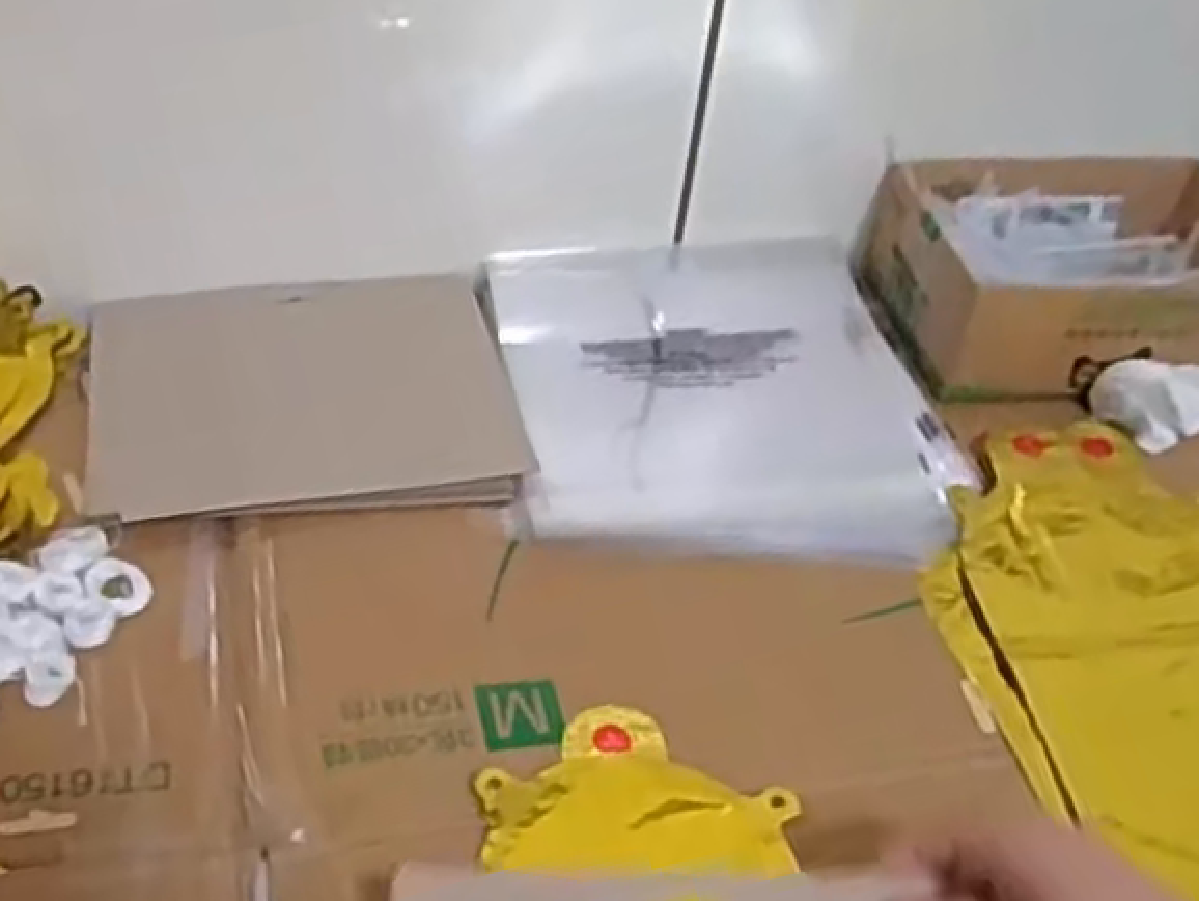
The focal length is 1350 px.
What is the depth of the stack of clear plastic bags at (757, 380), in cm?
68.7
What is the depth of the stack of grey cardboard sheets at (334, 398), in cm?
66.6
